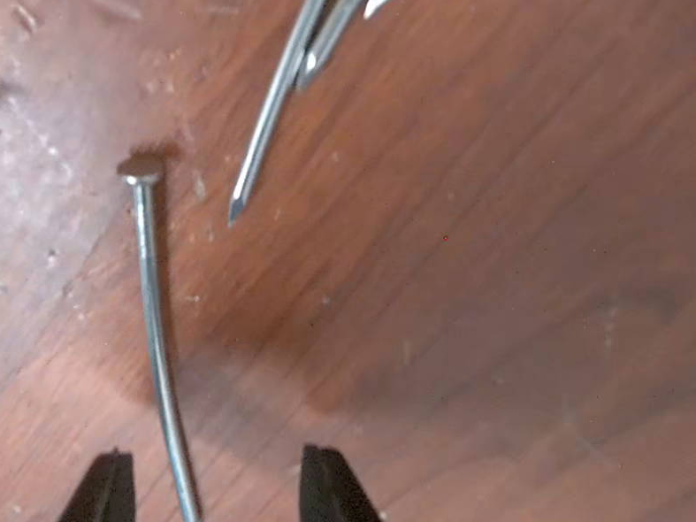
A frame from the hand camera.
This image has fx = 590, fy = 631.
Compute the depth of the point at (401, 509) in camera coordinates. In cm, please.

Looks like 12.7cm.

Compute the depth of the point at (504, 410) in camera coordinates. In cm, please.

Looks like 11.9cm.

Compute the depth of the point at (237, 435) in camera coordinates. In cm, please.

Looks like 11.3cm.

